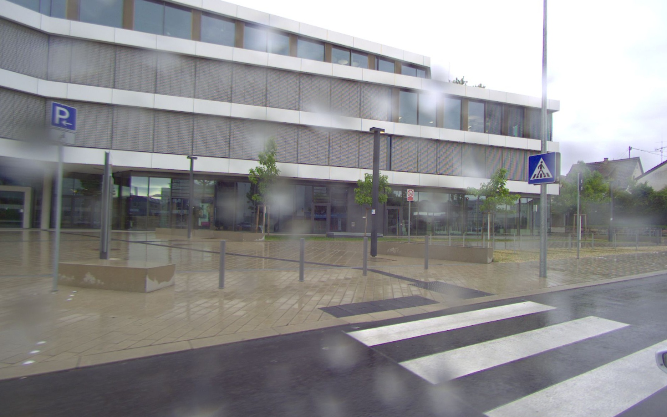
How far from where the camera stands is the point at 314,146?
29.5 m

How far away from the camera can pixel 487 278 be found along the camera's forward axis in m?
8.07

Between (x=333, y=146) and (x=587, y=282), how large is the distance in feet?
77.3

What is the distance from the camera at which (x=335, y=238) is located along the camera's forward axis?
65.1ft

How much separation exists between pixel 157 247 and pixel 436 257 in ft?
34.1

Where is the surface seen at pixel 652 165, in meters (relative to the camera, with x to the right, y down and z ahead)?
(42.10, -5.49, 46.55)

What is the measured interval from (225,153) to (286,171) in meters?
4.92

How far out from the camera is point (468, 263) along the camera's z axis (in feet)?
37.9

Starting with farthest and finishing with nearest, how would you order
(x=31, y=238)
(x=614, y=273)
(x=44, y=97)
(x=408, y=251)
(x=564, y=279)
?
(x=31, y=238) → (x=408, y=251) → (x=614, y=273) → (x=564, y=279) → (x=44, y=97)

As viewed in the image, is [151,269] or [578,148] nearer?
[151,269]

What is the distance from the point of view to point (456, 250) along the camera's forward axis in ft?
38.8

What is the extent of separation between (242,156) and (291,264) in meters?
20.3

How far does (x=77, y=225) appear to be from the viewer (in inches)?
1142

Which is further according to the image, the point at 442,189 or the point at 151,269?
the point at 442,189

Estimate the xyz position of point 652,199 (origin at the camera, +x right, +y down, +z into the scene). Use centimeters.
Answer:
(3900, -101, 4309)

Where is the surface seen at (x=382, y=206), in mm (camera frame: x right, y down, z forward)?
(4445, -155, 32038)

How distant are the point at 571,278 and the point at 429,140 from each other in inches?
1007

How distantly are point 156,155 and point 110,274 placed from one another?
854 inches

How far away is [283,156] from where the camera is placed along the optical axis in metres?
28.7

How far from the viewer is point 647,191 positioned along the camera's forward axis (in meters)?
43.5

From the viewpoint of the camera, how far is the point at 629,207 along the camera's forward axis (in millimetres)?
44863

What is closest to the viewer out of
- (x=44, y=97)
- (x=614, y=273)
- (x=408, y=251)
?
(x=44, y=97)

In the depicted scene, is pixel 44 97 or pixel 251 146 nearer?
pixel 44 97
